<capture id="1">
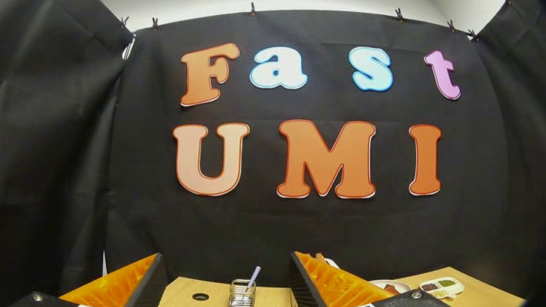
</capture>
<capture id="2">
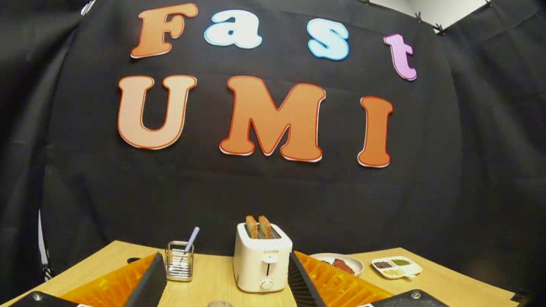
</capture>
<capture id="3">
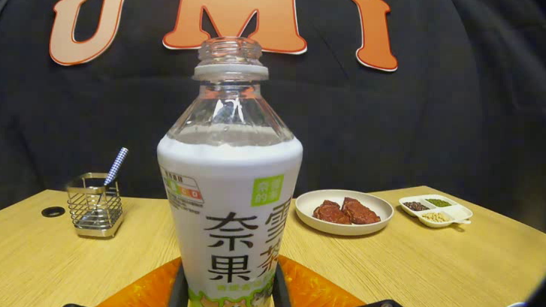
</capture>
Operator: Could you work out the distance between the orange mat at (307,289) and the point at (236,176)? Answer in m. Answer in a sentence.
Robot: That's roughly 0.079 meters.
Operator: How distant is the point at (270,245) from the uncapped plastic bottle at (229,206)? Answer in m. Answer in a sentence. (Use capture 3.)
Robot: They're about 0.034 meters apart.
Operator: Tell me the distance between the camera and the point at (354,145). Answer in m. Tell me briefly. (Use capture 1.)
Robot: Maybe 0.862 meters.
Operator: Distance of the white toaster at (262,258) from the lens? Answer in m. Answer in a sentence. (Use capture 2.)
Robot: The camera is 0.485 meters from the white toaster at (262,258).
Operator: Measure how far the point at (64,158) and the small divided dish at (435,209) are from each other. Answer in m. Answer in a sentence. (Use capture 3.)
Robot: I'd say 0.903 meters.
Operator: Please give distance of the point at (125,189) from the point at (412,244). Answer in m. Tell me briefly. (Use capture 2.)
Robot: Around 1.238 meters, point to point.
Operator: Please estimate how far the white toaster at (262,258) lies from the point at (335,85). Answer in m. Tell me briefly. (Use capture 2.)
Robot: ~0.743 meters
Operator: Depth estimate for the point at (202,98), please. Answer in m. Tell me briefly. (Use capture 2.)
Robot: About 0.802 meters.
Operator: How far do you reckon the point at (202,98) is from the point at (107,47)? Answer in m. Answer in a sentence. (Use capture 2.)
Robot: That's roughly 0.530 meters.
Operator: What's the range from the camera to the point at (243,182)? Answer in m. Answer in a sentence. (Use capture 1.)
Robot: It's roughly 0.866 meters from the lens.
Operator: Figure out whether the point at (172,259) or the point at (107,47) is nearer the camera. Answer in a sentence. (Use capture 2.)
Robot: It's the point at (172,259).
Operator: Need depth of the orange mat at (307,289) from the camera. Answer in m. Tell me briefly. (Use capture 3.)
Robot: Close to 0.103 meters.
